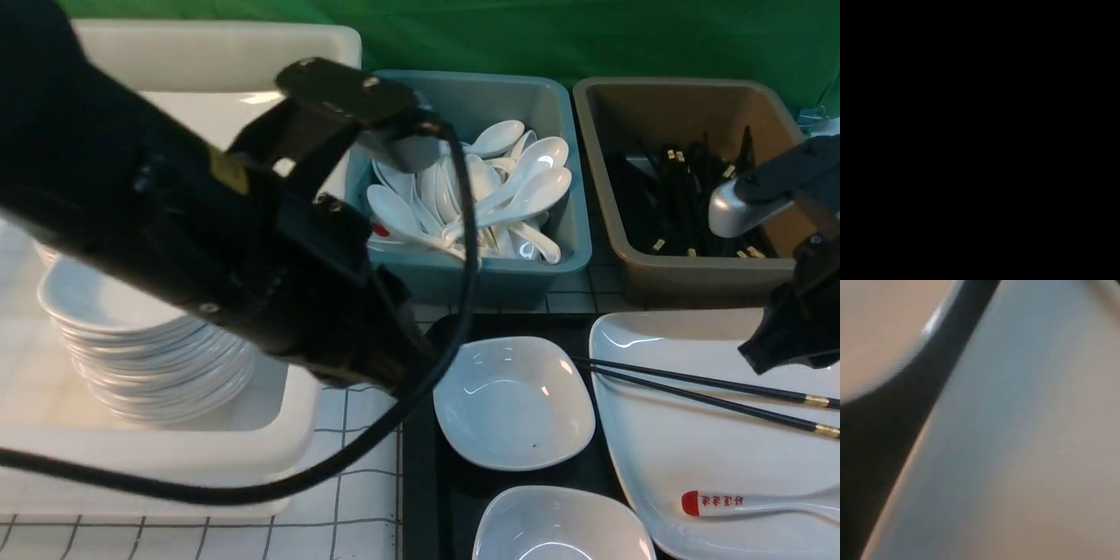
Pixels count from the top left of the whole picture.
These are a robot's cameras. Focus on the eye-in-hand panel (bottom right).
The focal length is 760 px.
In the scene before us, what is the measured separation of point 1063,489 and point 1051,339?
0.04m

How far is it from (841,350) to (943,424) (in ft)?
0.11

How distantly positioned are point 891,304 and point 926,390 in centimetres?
2.7

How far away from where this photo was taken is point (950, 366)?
23.2cm

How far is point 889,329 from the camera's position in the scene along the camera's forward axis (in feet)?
0.73

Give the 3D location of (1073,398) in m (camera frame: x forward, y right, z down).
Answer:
(0.230, 0.028, -0.007)

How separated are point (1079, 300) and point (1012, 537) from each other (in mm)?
74

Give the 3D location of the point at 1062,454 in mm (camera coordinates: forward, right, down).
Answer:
(231, 25, 10)

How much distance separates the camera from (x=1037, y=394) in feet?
0.76

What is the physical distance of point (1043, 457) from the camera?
0.759ft

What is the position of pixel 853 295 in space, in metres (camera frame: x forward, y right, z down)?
(0.237, -0.036, -0.036)

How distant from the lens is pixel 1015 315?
0.22 metres

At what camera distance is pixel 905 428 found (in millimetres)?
239

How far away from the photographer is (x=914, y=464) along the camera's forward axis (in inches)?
8.79

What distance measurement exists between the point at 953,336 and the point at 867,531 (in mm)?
64

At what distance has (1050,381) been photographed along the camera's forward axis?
0.755ft

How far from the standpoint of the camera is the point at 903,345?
8.44 inches
